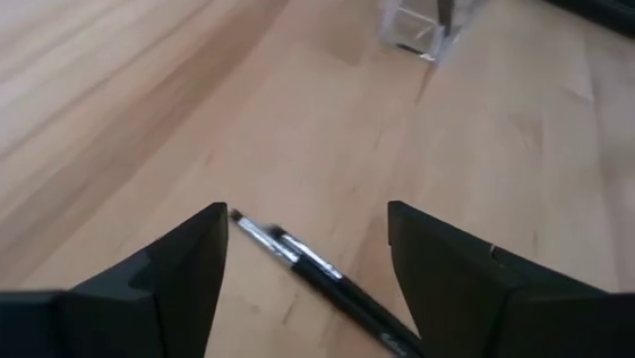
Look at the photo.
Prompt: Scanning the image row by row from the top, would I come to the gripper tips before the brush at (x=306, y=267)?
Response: Yes.

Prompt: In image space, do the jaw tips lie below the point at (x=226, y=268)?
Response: No.

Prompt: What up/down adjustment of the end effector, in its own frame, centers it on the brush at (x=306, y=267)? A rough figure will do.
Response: 5 cm down.

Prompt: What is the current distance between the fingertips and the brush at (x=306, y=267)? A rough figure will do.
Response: 6 cm.

